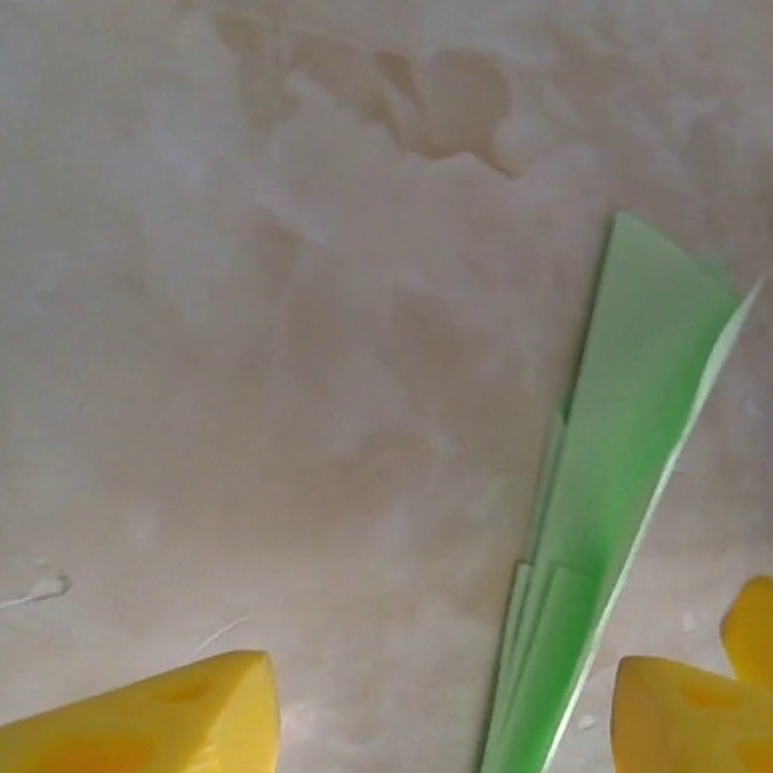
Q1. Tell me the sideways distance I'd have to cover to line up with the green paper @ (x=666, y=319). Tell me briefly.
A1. It's 6.7 centimeters right.

